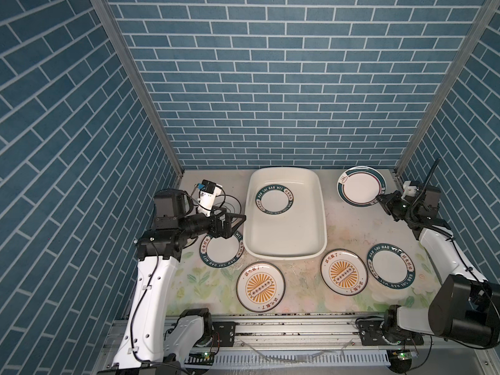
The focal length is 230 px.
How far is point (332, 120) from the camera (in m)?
1.041
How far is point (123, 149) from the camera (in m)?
0.832
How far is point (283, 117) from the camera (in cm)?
103.0
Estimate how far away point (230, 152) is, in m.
1.183
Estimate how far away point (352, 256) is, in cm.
92.0
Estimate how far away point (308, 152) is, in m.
1.190
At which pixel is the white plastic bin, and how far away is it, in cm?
(299, 233), 99.4 cm
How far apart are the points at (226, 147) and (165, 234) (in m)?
0.745
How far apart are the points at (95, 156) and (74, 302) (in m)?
0.414
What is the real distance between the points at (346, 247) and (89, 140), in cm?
96.5
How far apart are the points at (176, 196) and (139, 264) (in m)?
0.161
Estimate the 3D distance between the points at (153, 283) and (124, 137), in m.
0.633
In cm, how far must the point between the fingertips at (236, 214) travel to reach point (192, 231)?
15.2
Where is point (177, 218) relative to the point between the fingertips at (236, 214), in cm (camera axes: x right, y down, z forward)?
-10.1, -0.7, -17.2
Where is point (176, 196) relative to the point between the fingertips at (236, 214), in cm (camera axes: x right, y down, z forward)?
-10.8, -5.8, -16.2
